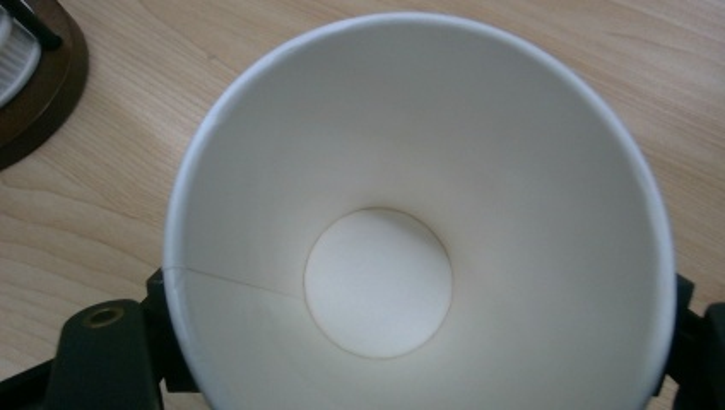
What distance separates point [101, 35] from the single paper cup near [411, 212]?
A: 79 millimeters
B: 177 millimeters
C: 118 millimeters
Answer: B
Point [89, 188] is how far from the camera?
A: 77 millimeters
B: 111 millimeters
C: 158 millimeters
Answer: C
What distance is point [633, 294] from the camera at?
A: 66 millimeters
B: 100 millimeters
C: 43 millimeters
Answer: A
